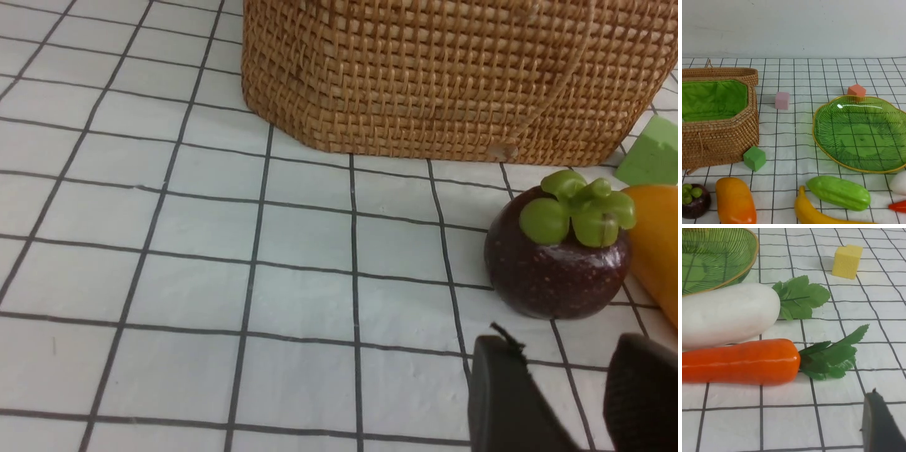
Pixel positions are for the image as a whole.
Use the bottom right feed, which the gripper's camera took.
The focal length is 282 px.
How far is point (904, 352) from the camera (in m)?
0.316
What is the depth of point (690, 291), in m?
0.369
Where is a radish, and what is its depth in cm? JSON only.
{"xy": [716, 315], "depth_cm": 27.0}
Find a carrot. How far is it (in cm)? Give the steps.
Position in the image: (725, 361)
Endpoints: (752, 341), (759, 385)
Apparent span = √((759 − 752)² + (385 − 341)²) = 45 px
Physical span ≈ 4.2 cm
Depth = focal length × physical span / apparent span = 282 × 4.2 / 45 = 26.3 cm
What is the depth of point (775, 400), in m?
0.259
